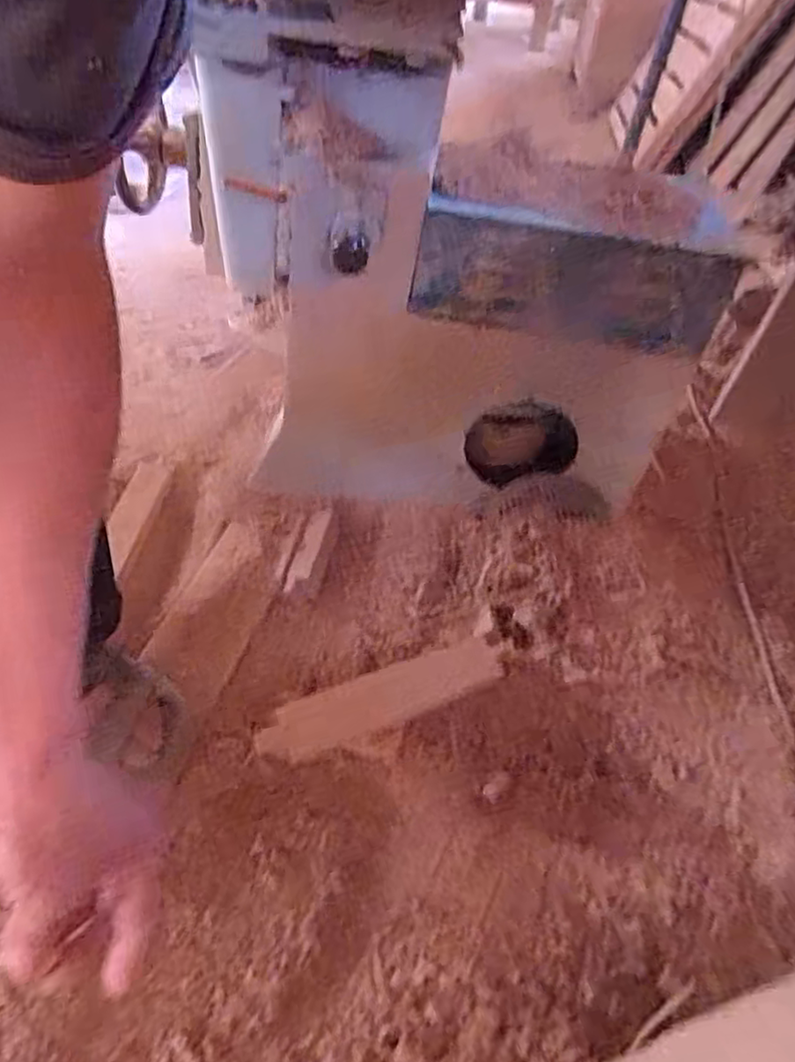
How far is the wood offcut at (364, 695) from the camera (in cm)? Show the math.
Opposite edges: (255, 749), (500, 659)
Physical span ≈ 29.0 cm
Span in the image = √((500 - 255)² + (749 - 659)²) = 261 px
Focal length ≈ 680 px
Depth = focal length · physical span / span in the image = 680 · 29.0 / 261 = 75.6 cm
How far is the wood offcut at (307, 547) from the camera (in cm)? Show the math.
Opposite edges: (325, 509), (300, 591)
Physical span ≈ 11.3 cm
Span in the image = √((325 - 300)² + (591 - 509)²) = 86 px
Depth = focal length · physical span / span in the image = 680 · 11.3 / 86 = 89.3 cm
